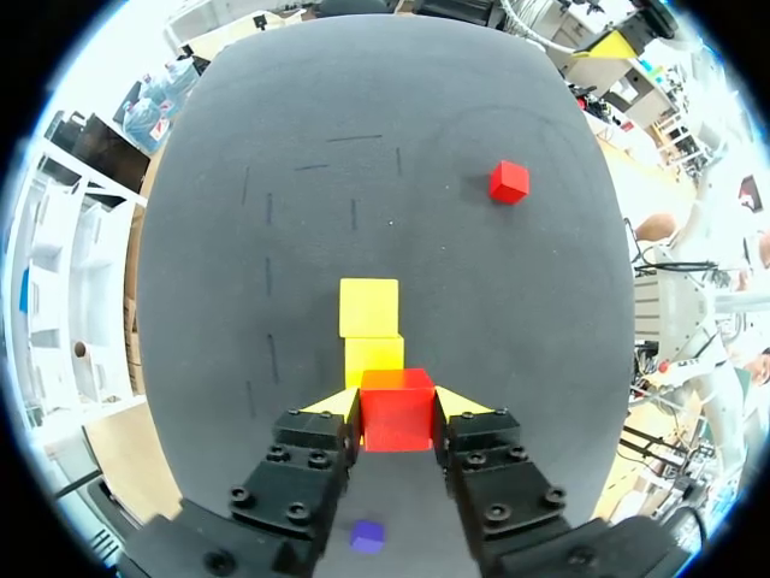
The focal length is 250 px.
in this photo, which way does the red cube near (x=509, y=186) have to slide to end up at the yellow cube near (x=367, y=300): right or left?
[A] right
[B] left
B
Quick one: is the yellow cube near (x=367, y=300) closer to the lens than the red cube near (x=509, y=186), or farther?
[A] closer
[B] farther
A
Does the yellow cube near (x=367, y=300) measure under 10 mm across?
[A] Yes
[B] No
B
